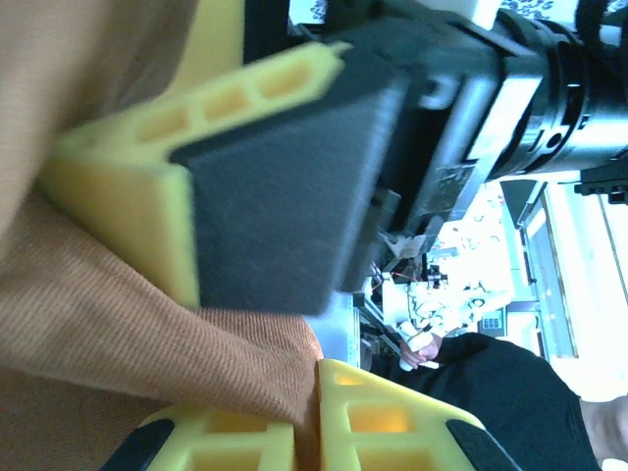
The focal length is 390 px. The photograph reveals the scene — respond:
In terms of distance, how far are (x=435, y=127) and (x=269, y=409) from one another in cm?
6.6

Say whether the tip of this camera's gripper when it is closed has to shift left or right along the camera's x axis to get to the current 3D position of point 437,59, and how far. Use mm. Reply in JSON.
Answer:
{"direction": "right", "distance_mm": 24}

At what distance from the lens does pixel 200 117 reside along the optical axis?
6.9 centimetres

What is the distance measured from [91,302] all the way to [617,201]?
22.5 cm

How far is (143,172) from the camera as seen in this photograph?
59 mm

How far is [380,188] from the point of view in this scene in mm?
92

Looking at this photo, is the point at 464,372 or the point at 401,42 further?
the point at 464,372

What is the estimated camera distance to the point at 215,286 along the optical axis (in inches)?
2.95

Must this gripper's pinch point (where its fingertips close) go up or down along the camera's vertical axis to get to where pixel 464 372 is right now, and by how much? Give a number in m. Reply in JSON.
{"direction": "down", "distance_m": 0.314}

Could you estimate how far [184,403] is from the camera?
0.224ft

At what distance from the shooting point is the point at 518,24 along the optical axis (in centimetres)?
12.5

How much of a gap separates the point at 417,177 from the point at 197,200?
0.051 m

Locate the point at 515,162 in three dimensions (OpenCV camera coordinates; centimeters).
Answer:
(7.2, -2.7, 13.3)

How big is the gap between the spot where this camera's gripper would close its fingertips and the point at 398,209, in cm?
4.7

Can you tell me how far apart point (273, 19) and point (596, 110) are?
0.377ft

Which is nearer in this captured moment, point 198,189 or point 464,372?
point 198,189

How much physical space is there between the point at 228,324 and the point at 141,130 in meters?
0.042

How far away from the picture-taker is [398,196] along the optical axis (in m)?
0.093

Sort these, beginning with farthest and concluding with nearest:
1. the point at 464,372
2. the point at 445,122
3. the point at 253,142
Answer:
the point at 464,372 > the point at 445,122 > the point at 253,142

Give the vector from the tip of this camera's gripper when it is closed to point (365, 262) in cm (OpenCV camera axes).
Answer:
(1.4, -2.8, 0.5)

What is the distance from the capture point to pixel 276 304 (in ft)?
0.277

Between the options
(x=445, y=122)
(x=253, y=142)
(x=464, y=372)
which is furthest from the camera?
(x=464, y=372)

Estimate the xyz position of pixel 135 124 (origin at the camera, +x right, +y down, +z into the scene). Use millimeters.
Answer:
(-32, -21, 71)

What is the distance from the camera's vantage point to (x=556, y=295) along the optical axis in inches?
111.71

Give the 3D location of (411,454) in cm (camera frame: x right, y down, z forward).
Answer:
(1.6, 3.3, 5.9)

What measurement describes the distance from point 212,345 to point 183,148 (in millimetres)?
33
